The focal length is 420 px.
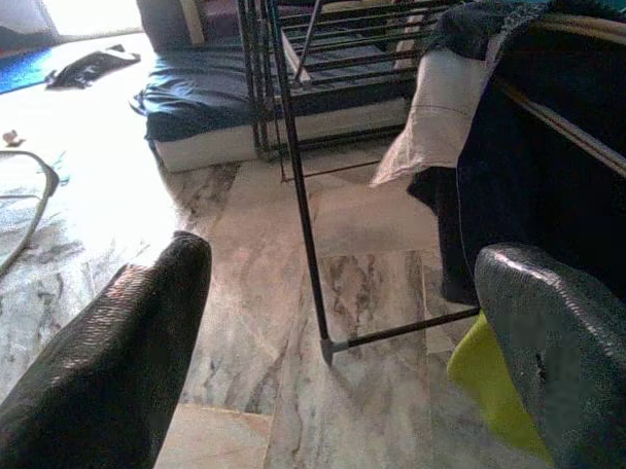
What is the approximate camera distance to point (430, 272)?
3.301 feet

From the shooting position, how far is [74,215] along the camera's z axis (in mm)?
1226

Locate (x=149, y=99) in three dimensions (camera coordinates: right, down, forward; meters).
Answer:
(-0.501, -0.417, 1.284)

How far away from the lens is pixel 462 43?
0.301 metres

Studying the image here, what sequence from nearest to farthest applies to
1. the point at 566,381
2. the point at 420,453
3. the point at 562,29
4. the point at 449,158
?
the point at 566,381
the point at 562,29
the point at 449,158
the point at 420,453

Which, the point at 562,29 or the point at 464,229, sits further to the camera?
the point at 464,229

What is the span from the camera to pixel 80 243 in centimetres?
114.0

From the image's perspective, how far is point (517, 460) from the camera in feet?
2.368

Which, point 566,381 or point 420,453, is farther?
point 420,453

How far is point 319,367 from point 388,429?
176 millimetres

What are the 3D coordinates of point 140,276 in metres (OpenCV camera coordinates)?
(-0.030, 0.007, 0.073)

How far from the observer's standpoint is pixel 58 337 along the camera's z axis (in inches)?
2.45

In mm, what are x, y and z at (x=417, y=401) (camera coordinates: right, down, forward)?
(199, 318, 795)

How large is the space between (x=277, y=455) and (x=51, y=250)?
32.35 inches

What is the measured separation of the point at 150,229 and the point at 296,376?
1.989 feet

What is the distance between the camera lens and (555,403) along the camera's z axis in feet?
0.219

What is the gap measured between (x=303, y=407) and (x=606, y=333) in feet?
2.646

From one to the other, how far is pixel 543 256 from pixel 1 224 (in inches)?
57.73

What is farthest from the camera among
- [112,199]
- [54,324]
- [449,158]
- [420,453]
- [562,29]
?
[112,199]

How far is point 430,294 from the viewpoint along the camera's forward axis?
96.1cm

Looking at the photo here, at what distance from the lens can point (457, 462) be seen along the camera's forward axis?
2.356 ft

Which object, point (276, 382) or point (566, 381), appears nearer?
point (566, 381)

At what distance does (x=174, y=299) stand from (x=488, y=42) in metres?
0.289
